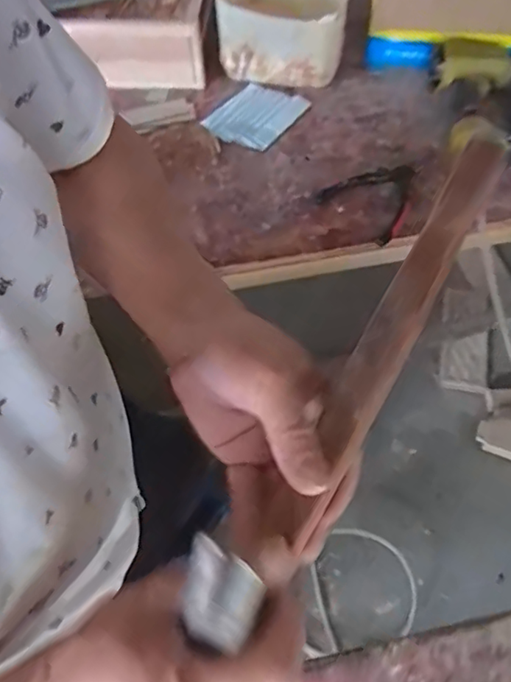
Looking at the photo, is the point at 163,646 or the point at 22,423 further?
the point at 22,423

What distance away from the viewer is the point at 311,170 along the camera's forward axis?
778 millimetres

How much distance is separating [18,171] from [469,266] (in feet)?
4.952

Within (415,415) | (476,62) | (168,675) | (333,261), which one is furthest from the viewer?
(415,415)

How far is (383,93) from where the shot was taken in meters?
0.849

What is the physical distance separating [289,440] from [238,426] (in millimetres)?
57

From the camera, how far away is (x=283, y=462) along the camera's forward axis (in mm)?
279

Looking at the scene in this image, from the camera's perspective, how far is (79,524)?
316 mm

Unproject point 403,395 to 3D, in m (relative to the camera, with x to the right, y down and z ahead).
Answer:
(0.382, 0.139, 1.445)

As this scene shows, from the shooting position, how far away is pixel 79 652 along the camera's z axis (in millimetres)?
250

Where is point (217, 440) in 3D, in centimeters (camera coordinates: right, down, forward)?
(-2.2, 5.8, 33.3)

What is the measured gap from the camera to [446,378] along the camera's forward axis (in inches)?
58.01

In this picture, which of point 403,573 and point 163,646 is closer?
point 163,646

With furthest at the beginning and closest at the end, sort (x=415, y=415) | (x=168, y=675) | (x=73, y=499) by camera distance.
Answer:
(x=415, y=415) → (x=73, y=499) → (x=168, y=675)

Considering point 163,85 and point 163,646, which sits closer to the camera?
point 163,646

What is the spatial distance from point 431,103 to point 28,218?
0.722 m

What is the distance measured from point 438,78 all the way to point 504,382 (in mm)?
854

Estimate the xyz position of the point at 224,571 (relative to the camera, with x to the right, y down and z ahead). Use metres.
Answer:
(-0.012, 0.092, 0.225)

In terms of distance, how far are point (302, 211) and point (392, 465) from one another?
33.12 inches

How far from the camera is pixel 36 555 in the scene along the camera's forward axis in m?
0.281

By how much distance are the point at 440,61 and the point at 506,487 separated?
3.145 ft

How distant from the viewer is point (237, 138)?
799mm

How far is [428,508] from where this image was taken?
4.258 feet
